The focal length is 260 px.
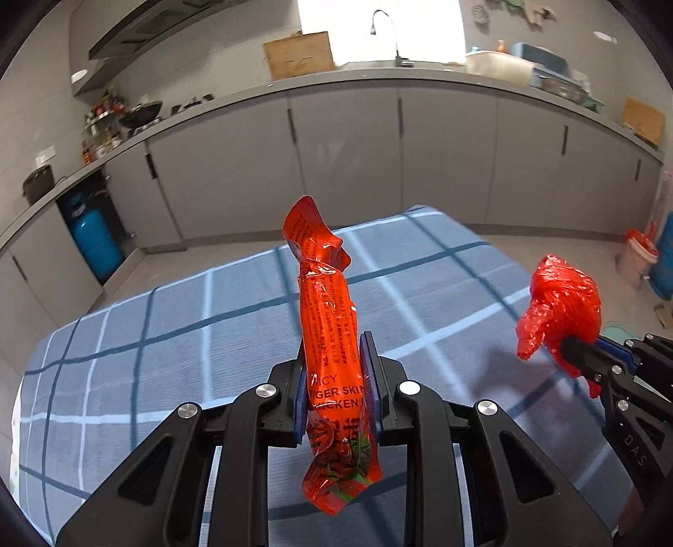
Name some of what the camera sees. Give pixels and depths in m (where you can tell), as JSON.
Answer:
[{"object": "orange snack wrapper", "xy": [326, 319], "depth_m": 0.105}, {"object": "blown-out white window", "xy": [378, 30]}, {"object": "long grey kitchen counter", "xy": [420, 74], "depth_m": 0.707}, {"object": "blue checked counter", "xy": [168, 319], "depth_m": 0.284}]

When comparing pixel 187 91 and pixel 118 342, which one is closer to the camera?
pixel 118 342

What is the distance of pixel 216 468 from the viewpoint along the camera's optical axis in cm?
12.9

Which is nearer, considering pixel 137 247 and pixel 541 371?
pixel 541 371

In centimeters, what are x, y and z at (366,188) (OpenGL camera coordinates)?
(14.5, 37.9, -107.6)

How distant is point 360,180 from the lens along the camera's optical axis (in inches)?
41.40

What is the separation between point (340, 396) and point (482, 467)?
0.180ft

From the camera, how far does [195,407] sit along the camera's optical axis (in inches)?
2.46

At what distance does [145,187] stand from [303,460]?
155.7cm

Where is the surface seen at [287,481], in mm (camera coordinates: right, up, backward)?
(-33, -151, -145)

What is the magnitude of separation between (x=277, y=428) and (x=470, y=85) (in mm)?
1145

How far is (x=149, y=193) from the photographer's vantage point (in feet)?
3.772

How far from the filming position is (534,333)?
0.325 ft

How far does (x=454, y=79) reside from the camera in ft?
2.265

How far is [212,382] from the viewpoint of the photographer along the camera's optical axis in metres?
0.214

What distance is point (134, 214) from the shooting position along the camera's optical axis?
125.2 cm

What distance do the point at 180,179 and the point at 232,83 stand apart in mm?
734

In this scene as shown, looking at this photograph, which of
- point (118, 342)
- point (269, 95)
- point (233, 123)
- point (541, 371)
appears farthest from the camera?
point (233, 123)
